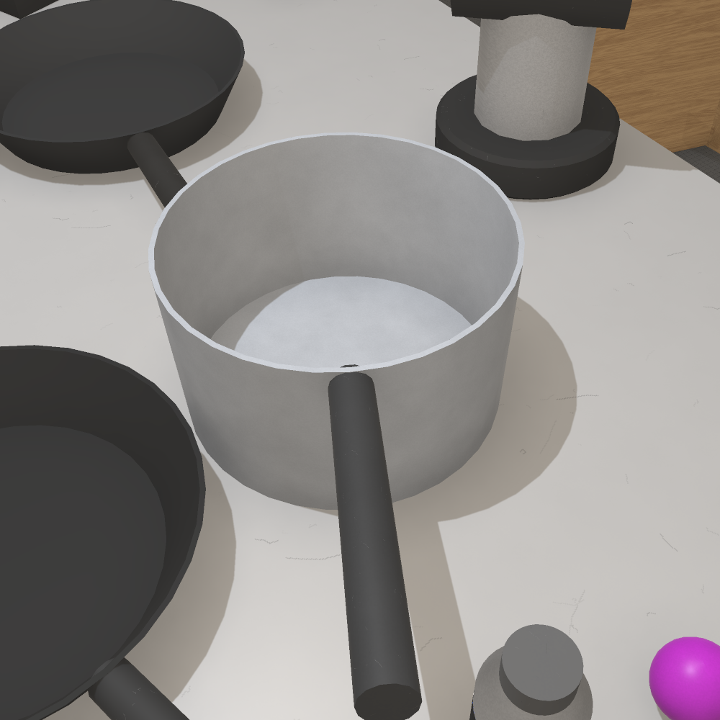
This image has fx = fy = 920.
In terms of distance from the camera, does the pot near [338, 296] exceed the pan near [115, 86]? No.
How far is the ball near [687, 679] from the pot near [338, 296] in centimetres? No need to be exact. ~33 cm.
Report the depth value at the ball near [687, 679]. Use centimetres. No need to be exact. ~40 cm.
Given the spot at pixel [389, 353] and the bottle near [533, 679], return the one closer to the camera. The bottle near [533, 679].
The spot at pixel [88, 640] vs the spot at pixel [640, 55], which is nearer the lens? The spot at pixel [88, 640].
When you look at this photo, can you tell me which of the two, the spot at pixel [595, 549] or the spot at pixel [366, 237], is positioned farther away from the camera that took it? The spot at pixel [366, 237].
From the viewpoint of this shot, is the spot at pixel [505, 191] under 30 cm away? No.
Tell me the distance between the spot at pixel [595, 549] and the pan near [115, 86]. Use centimetres. No need to be exact. ~59 cm.
